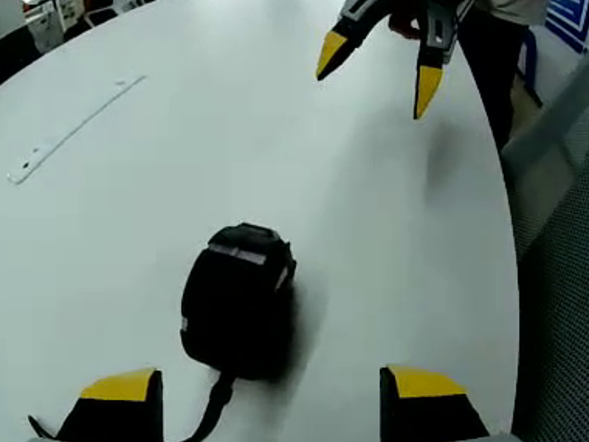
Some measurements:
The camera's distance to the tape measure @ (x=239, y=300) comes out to 16cm.
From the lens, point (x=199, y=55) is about 56cm away.
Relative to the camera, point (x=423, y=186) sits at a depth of 32cm.
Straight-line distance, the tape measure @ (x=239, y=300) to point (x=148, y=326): 11cm.
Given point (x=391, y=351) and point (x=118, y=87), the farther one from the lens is point (x=118, y=87).
